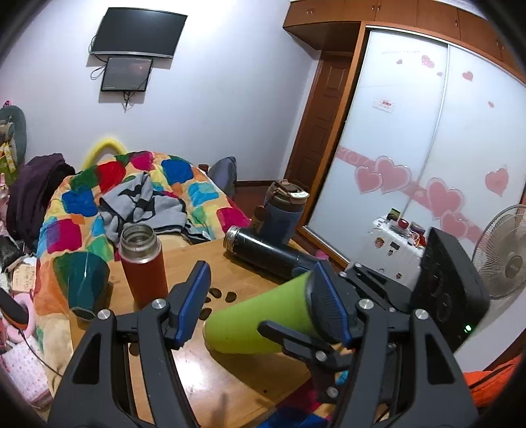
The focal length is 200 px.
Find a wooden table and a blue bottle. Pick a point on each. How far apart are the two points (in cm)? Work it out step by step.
Wooden table: at (229, 372), depth ≈ 20.3 cm
Blue bottle: at (282, 210), depth ≈ 38.8 cm
Offset across the image ≈ 22.8 cm
Depth offset = 38.8 - 20.3 = 18.5 cm
Total distance = √(offset across the image² + depth offset²) = √(22.8² + 18.5²) = 29.4 cm
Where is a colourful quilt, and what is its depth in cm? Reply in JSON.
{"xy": [111, 174], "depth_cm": 65.5}
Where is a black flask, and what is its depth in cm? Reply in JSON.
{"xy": [270, 253], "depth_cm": 37.4}
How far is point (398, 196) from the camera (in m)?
1.166
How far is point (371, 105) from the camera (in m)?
1.214
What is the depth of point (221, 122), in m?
1.918
